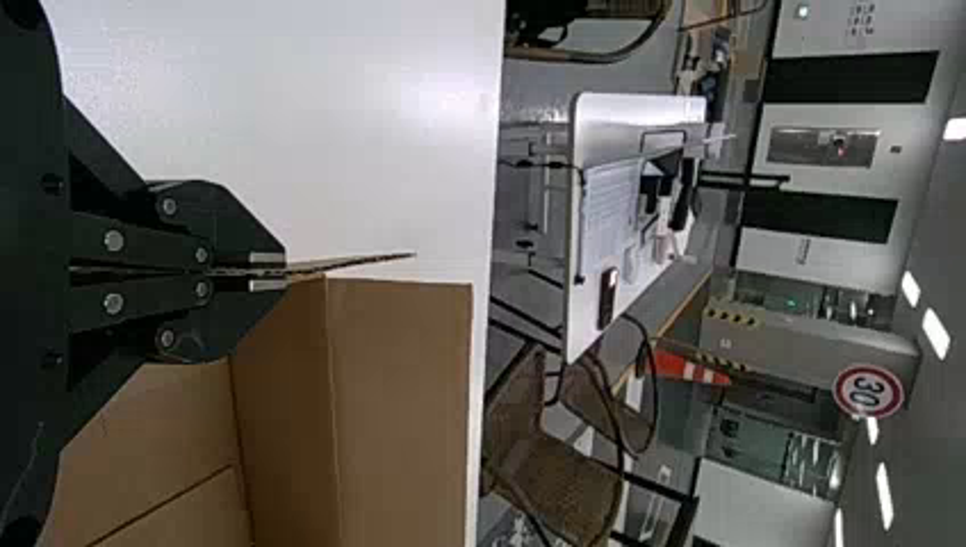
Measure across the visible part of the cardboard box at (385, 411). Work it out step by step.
Physical size ≈ 15.0 cm
Opposite edges: (238, 411), (468, 411)
Apparent size = 468 − 238 = 230 px
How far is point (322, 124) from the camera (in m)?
0.346
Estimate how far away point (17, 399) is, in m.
0.083
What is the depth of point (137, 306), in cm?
11.1
